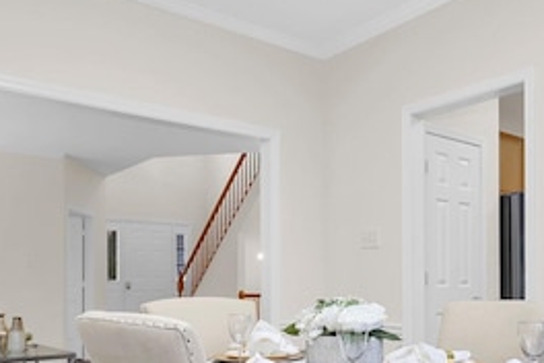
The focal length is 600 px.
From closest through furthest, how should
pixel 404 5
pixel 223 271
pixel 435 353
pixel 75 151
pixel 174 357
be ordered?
pixel 174 357
pixel 435 353
pixel 404 5
pixel 75 151
pixel 223 271

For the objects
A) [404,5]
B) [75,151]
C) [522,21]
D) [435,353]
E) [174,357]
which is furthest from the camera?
[75,151]

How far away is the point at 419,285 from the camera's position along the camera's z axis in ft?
11.8

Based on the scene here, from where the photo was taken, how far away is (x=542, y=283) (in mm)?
2782

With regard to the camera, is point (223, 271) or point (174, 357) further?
point (223, 271)

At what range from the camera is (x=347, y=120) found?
165 inches

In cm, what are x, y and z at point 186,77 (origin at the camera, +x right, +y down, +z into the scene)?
(-49, -59, 382)

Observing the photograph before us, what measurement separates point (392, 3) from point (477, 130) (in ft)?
3.76

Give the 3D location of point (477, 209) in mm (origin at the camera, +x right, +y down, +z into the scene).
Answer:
(1450, 201, 4144)

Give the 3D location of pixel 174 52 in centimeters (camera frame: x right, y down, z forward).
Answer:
(-55, -72, 380)

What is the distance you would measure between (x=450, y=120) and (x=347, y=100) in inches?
28.3

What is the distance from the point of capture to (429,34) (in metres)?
3.64

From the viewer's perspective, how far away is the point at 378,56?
13.1 feet

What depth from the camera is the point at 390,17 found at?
12.7 feet

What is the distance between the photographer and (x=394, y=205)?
3.72 m

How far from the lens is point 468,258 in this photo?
401cm

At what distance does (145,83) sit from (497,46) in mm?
1951

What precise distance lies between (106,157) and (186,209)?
275 cm

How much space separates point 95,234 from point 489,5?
6.16 m

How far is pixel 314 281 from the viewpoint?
4105 mm

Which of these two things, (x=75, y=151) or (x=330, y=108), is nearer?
(x=330, y=108)

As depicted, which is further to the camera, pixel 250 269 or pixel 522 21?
pixel 250 269

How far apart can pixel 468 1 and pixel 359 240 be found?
1542 mm
